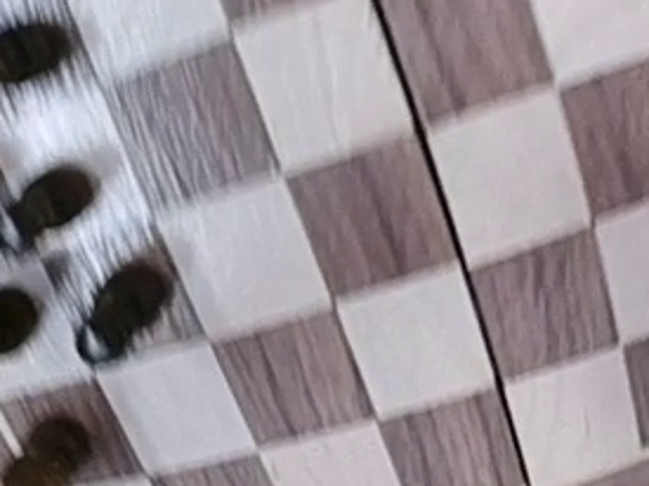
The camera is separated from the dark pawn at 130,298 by 6.4 inches.
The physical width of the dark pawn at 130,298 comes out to 0.5 inches.
